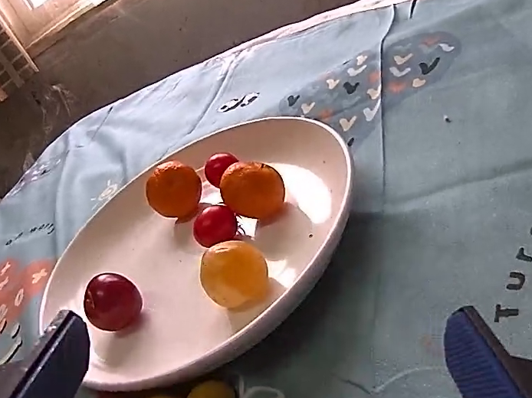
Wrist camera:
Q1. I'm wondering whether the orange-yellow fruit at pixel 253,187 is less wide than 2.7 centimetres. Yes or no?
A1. No

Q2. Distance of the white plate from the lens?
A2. 27.6 centimetres

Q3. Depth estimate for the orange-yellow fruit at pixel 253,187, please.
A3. 31.5 centimetres

